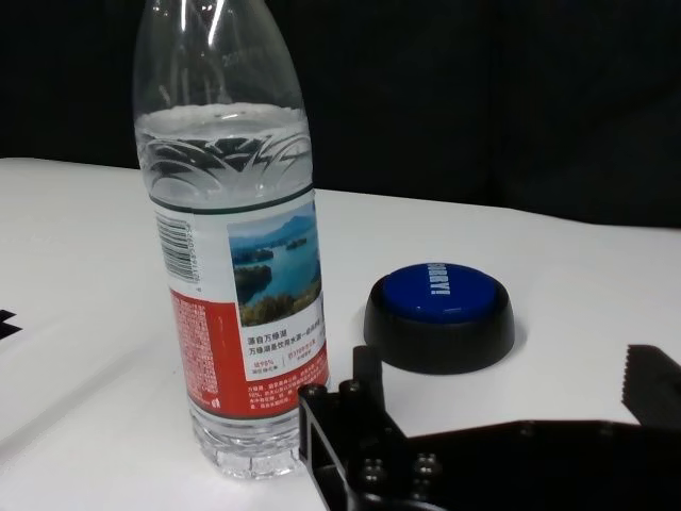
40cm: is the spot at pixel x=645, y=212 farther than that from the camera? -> Yes.
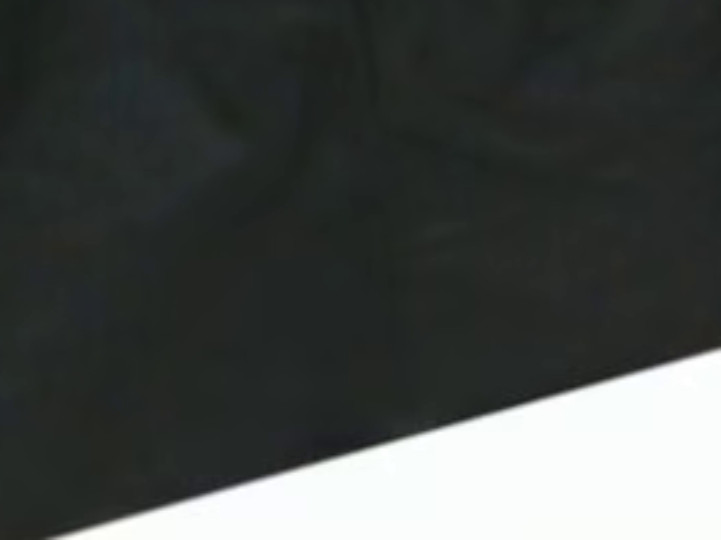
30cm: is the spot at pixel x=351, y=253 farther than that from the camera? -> Yes.
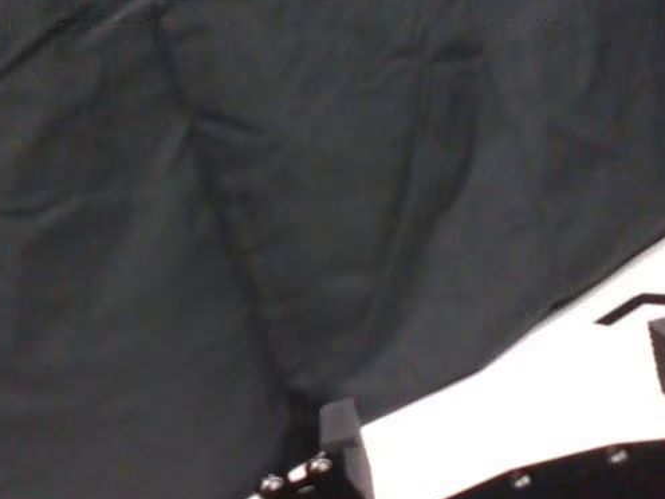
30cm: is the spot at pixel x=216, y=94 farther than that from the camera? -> Yes.
